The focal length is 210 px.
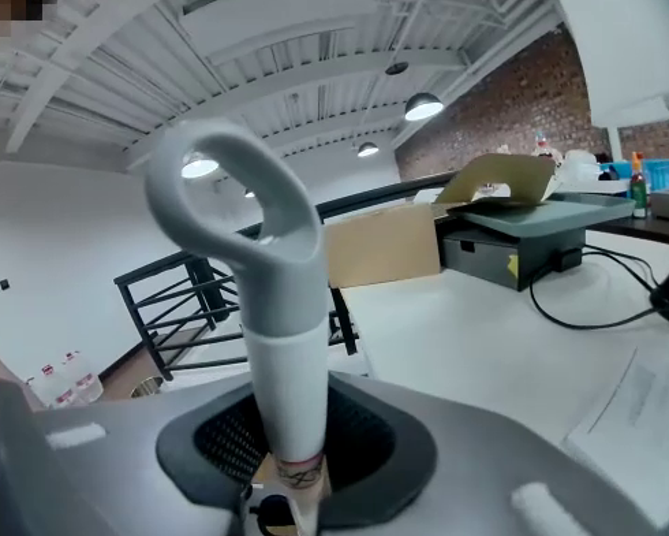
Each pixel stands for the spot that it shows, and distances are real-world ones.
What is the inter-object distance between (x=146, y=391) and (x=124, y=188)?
3.047 m

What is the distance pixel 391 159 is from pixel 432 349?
6.559 m

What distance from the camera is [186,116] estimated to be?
196.0 centimetres

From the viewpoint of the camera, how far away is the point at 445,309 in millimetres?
265

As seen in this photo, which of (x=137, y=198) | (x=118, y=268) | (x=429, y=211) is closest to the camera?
(x=429, y=211)

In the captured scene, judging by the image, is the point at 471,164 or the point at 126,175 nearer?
the point at 471,164

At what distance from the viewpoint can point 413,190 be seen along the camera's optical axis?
3.288ft

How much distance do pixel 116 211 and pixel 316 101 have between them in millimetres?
3711

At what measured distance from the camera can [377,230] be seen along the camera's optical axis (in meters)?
0.376

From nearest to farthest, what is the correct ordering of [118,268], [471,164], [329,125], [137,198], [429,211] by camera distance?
[471,164] → [429,211] → [118,268] → [137,198] → [329,125]

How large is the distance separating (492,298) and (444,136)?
4742 millimetres

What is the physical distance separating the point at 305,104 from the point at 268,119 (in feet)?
2.392

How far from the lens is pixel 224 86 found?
6.129 ft

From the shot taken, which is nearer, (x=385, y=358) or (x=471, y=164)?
(x=385, y=358)

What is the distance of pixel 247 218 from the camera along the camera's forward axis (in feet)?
17.353

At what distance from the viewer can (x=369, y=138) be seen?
5494mm

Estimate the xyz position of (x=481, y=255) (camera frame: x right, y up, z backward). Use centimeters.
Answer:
(23.0, 1.9, -29.5)

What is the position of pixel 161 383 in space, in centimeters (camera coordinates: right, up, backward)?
(-104.7, -73.9, -91.6)

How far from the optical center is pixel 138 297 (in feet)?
6.908

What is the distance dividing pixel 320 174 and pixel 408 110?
3.713 meters

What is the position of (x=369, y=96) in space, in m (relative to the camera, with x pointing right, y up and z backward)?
(0.784, 3.310, -3.351)

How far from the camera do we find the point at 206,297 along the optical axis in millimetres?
1968
